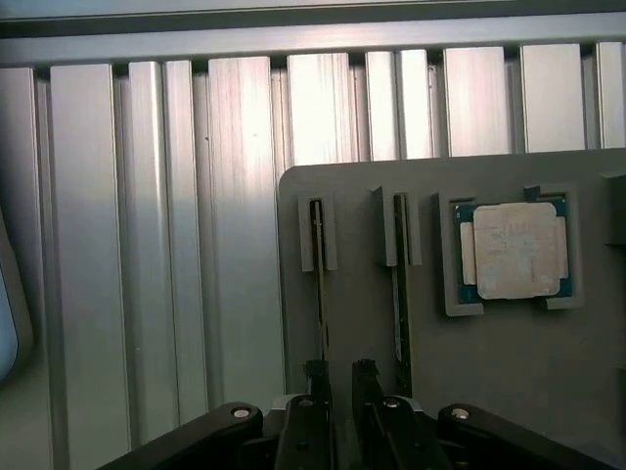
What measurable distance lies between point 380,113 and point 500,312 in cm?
11.5

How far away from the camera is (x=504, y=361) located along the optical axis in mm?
186

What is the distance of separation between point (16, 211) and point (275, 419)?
0.175 m

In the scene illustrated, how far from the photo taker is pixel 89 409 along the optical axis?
0.191 metres

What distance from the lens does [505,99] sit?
0.196 metres

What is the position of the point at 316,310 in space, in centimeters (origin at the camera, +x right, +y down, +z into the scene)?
(0.2, 3.5, 18.8)

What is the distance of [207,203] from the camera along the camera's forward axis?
19.5cm

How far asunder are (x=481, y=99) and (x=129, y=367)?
224 mm

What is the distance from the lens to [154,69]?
0.194 metres

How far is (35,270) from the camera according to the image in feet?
0.625

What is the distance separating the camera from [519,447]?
81 millimetres

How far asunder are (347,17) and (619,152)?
153 mm

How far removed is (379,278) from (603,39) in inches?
6.71

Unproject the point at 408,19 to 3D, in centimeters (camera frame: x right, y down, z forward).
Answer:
(5.0, -11.4, 19.7)

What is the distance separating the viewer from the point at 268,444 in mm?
92

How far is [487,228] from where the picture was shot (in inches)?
6.83

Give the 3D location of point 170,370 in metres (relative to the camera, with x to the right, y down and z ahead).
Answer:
(-0.071, 0.065, 0.192)

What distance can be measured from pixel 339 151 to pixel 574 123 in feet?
0.399
